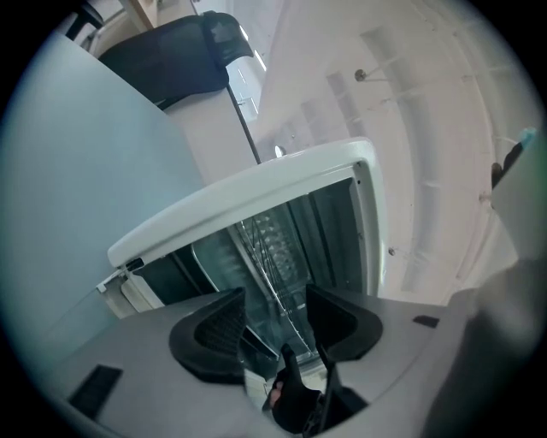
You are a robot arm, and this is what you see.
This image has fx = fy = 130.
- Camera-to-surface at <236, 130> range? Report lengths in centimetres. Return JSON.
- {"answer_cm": 43.7}
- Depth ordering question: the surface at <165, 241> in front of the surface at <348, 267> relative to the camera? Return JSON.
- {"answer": true}
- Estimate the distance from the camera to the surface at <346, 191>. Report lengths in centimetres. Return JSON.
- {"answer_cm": 10.1}
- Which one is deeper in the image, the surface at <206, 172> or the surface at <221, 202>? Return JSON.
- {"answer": "surface at <206, 172>"}
